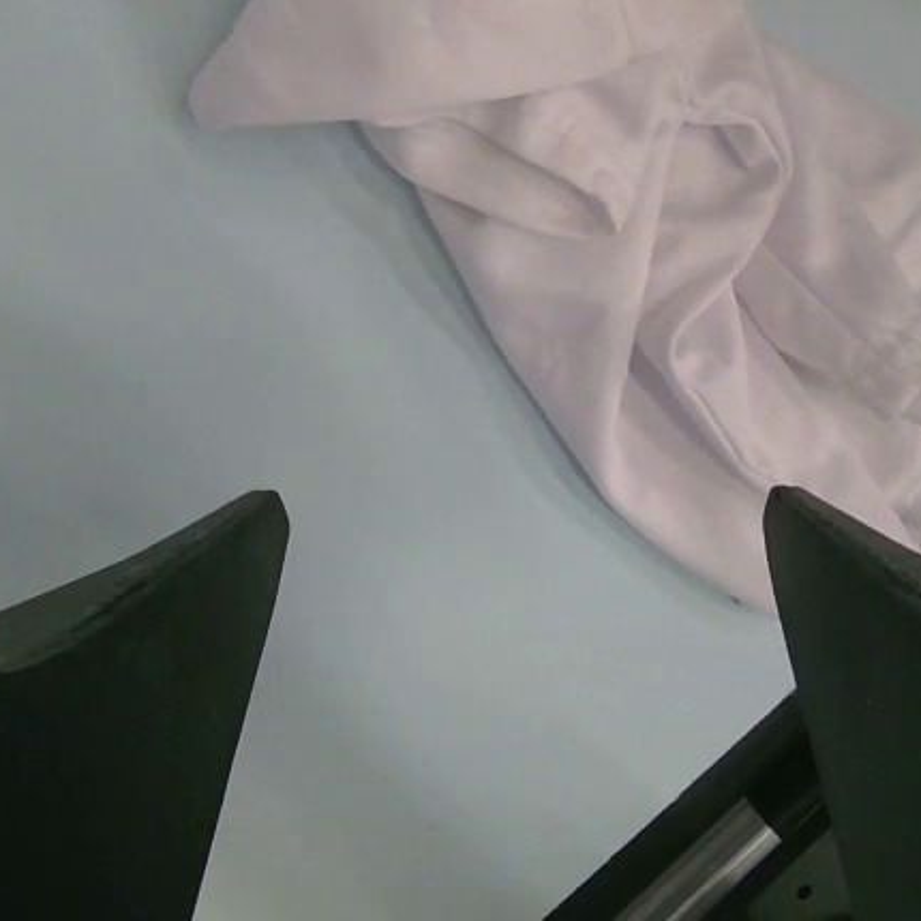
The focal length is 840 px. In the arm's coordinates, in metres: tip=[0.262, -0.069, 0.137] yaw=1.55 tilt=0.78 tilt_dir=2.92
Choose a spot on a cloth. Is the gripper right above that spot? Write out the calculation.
Cloth: pixel (703, 245)
Spot straight below the gripper: (448, 423)
Offset right in the picture ≈ 0.085 m
Offset up in the picture ≈ 0.058 m
Picture right, in the arm's axes = (cos(yaw), sin(yaw)) = (cos(1.55), sin(1.55)) = (0.021, 1.000)
Picture up, in the arm's axes = (-sin(yaw), cos(yaw)) = (-1.000, 0.021)
Move = offset right × picture right + offset up × picture up = 0.085 × (0.021, 1.000) + 0.058 × (-1.000, 0.021) = (-0.056, 0.086) m
New position = tip + move = (0.262, -0.069) + (-0.056, 0.086) = (0.206, 0.017) m
Distance to move = √((-0.056)² + 0.086²) = 0.103 m
Lined up (within 0.02 m)? 0.103 ≥ 0.02, so no
